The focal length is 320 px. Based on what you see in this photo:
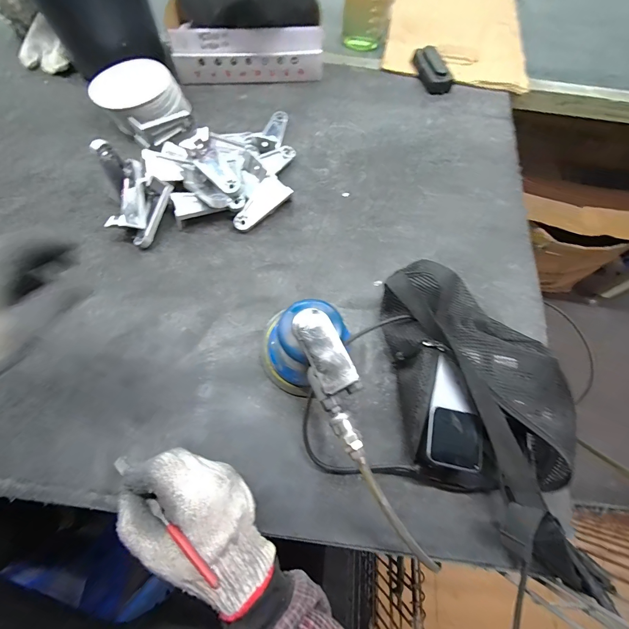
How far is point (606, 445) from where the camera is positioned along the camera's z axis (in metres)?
1.371

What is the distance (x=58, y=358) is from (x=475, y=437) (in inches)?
19.20

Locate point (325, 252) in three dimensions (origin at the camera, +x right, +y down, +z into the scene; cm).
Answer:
(1.6, -9.1, 46.5)

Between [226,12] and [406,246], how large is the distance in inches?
18.55

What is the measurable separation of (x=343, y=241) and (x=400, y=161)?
193mm

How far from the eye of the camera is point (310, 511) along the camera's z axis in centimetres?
34.0

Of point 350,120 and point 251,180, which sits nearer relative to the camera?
point 251,180

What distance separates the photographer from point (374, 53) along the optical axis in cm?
69.7

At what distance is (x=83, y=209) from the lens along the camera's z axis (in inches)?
18.72

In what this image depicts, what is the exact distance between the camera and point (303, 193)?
50.0cm

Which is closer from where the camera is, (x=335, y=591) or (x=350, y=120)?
(x=350, y=120)

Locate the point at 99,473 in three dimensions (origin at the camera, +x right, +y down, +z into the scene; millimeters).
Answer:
(-232, 172, 343)

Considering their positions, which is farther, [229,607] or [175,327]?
[175,327]

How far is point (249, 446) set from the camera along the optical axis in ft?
1.190

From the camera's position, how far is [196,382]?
38.5 centimetres

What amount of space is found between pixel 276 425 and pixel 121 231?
354mm

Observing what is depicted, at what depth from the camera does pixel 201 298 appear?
42.6 cm

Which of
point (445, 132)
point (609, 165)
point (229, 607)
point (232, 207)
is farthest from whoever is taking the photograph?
point (609, 165)

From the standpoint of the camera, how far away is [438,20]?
726 millimetres

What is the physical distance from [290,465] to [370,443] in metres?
0.096

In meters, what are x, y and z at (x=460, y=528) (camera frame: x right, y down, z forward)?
(0.156, 0.229, 0.340)

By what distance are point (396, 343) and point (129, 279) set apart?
36.5cm

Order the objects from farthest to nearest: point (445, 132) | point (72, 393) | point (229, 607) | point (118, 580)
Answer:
point (118, 580)
point (445, 132)
point (72, 393)
point (229, 607)
